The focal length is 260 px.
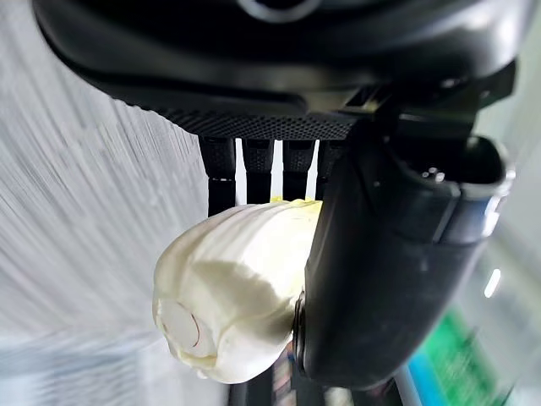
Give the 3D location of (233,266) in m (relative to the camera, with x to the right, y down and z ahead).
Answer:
(-0.018, 0.019, 0.094)

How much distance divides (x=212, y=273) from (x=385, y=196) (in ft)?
0.228

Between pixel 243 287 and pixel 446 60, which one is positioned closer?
pixel 446 60

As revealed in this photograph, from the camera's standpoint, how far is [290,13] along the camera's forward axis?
0.132ft

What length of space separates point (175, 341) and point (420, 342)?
0.290 ft

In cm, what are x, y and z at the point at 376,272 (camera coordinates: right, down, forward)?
(1.9, 1.2, 5.3)

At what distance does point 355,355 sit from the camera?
69mm

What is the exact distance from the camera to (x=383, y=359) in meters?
0.067

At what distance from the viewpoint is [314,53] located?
0.044 m

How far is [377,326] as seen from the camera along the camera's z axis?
6.1cm

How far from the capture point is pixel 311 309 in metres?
0.070

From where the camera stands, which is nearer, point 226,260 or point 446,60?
point 446,60

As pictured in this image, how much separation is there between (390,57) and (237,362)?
0.334 feet

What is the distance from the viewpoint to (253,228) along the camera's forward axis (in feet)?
0.344

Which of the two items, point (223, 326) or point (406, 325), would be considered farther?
point (223, 326)

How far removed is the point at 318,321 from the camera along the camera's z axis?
69 millimetres

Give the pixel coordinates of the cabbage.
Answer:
(229, 296)

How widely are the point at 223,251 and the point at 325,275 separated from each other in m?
0.048
